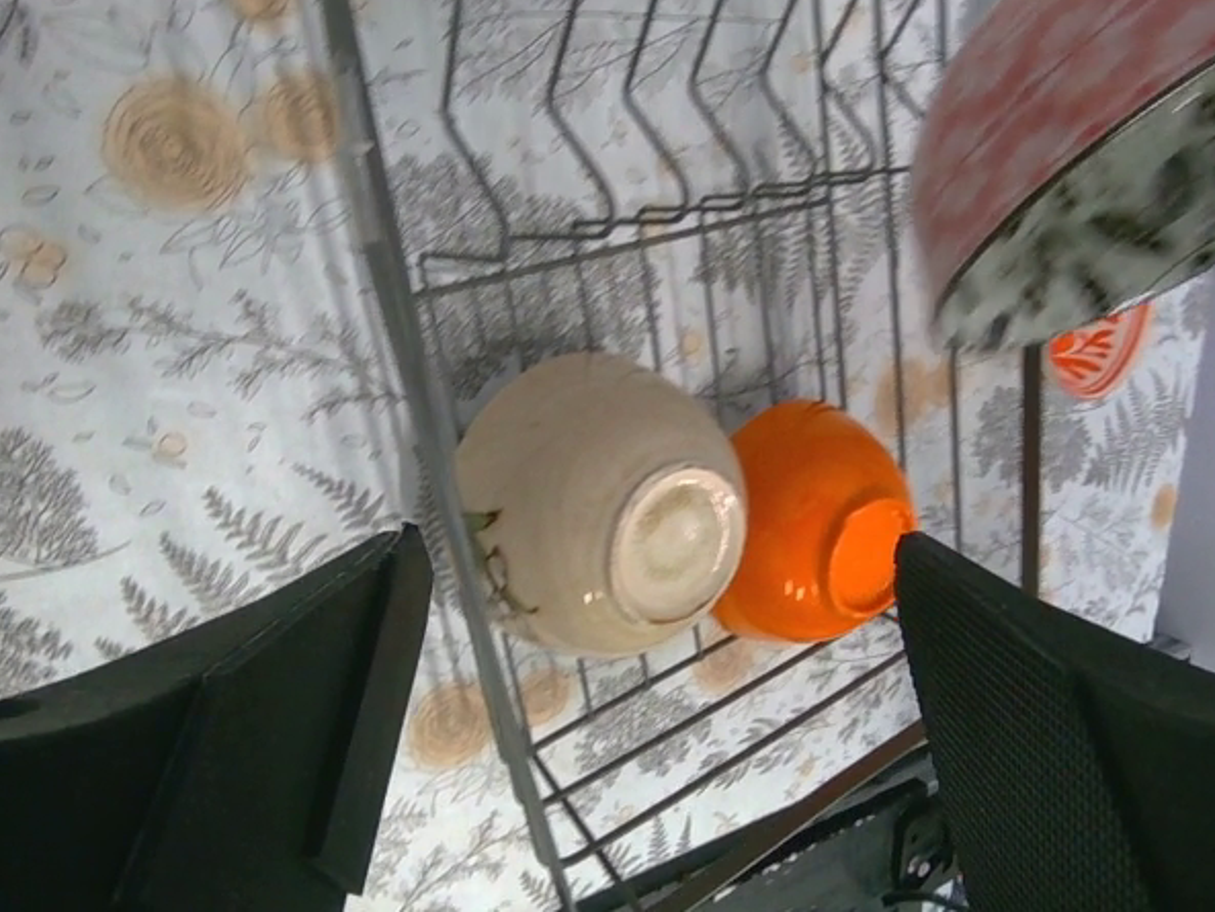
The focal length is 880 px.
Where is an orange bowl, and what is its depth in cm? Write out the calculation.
Location: (828, 492)
Edges: (806, 639), (831, 407)
Apparent span = √((831 - 806)² + (639 - 407)²) = 233 px
Physical span ≈ 10.4 cm
Depth = focal length × physical span / apparent span = 880 × 10.4 / 233 = 39.3 cm
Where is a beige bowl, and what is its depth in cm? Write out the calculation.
Location: (601, 476)
Edges: (565, 357), (648, 649)
Apparent span = √((648 - 565)² + (649 - 357)²) = 304 px
Physical span ≈ 10.8 cm
Depth = focal length × physical span / apparent span = 880 × 10.8 / 304 = 31.3 cm
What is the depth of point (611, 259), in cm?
36.7
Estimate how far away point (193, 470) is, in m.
0.289
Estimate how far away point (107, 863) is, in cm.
6.5
